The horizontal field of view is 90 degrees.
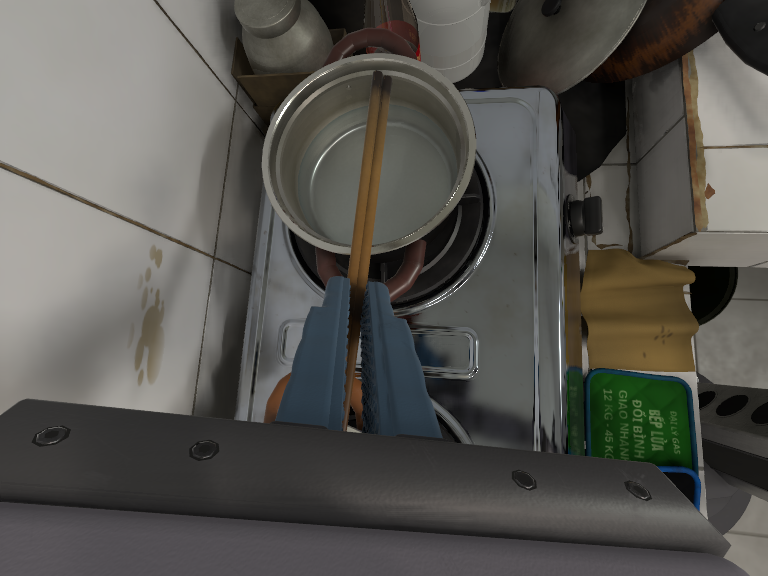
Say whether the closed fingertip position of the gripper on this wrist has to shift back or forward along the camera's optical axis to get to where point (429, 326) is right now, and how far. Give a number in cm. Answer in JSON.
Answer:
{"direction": "forward", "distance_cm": 19.1}

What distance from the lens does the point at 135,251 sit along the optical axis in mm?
327

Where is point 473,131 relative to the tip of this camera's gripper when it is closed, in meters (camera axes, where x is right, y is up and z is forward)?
(0.088, 0.133, 0.101)

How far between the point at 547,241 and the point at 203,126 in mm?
385

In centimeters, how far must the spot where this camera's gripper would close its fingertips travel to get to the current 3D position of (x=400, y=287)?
10.5

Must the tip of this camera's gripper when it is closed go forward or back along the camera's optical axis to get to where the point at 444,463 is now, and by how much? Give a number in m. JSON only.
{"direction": "back", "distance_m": 0.135}

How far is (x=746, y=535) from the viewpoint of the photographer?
965mm

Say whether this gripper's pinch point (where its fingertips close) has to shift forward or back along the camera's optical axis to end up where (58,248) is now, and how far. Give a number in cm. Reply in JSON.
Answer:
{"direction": "forward", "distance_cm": 5.5}

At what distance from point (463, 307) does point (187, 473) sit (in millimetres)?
355

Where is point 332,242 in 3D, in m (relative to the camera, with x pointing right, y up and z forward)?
(-0.043, 0.038, 0.322)

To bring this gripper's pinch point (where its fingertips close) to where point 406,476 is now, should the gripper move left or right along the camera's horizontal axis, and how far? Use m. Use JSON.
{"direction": "right", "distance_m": 0.019}

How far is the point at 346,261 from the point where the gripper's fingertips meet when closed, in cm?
22.3

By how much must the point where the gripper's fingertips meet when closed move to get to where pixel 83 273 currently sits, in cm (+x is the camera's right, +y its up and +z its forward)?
(-20.5, 1.7, 7.3)

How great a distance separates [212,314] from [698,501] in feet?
1.86

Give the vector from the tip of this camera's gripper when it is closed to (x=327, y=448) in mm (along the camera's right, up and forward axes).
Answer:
(5, -23, -136)

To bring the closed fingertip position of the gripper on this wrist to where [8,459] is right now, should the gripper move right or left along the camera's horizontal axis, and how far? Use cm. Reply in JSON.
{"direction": "left", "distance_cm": 4.1}

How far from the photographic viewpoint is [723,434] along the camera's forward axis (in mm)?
695

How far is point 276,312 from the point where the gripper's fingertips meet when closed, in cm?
24.4

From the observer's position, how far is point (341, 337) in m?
0.14

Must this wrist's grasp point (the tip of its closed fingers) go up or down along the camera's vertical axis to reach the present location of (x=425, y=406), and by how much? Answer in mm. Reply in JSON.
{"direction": "down", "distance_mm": 27}
